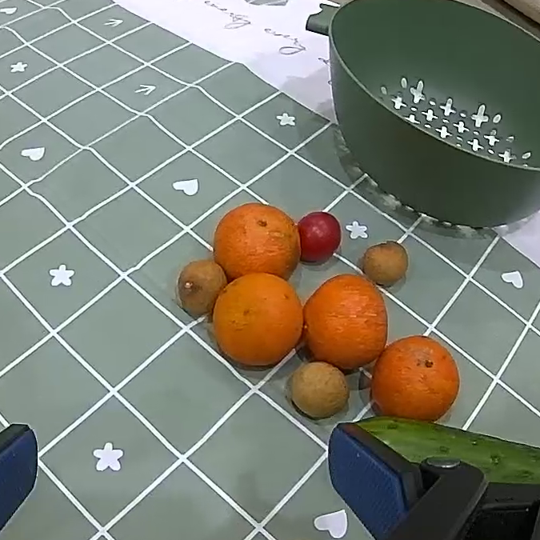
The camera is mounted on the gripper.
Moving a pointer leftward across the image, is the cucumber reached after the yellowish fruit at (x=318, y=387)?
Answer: No
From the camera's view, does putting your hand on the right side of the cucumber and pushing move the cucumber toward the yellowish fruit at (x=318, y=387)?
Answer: Yes
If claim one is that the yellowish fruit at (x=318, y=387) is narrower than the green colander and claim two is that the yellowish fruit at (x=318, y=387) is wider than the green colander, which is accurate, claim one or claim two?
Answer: Claim one
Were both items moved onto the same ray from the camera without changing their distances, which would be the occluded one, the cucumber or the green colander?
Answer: The green colander
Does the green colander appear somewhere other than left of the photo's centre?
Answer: Yes
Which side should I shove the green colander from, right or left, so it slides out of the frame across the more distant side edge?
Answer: Right
